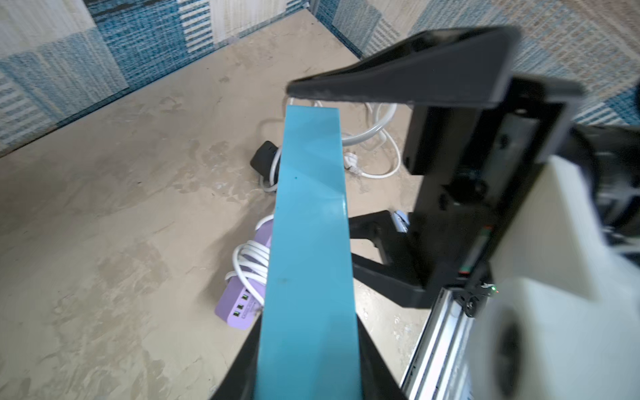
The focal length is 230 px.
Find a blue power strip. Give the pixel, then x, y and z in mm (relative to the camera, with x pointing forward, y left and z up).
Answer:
[312, 242], at (93, 4, -16)

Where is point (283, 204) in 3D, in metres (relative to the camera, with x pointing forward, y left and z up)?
(0.102, 0.017, -0.002)

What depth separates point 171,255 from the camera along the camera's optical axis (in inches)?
13.62

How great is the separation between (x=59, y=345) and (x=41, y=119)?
31.2 cm

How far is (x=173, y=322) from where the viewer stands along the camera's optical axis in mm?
322

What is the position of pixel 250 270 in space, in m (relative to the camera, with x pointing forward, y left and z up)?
(0.317, 0.100, -0.094)

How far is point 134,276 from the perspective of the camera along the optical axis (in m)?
0.322

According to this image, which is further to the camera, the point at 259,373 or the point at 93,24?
the point at 93,24

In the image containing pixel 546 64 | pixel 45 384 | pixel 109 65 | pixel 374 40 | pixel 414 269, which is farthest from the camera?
pixel 374 40

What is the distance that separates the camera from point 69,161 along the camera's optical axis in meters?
0.335

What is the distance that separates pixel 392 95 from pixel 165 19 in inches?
20.17

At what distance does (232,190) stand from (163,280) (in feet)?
0.551

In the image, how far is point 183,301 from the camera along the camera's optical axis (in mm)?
334

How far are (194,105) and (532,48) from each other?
0.699 meters

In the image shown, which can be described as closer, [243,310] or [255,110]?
[243,310]

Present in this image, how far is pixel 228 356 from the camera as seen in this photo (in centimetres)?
33.4

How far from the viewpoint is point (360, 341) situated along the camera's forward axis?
0.256ft

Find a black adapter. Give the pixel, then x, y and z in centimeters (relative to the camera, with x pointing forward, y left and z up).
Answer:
[264,160], at (38.5, 9.7, 6.4)

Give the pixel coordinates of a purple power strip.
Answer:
(238, 302)

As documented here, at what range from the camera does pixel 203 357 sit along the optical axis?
1.059 feet
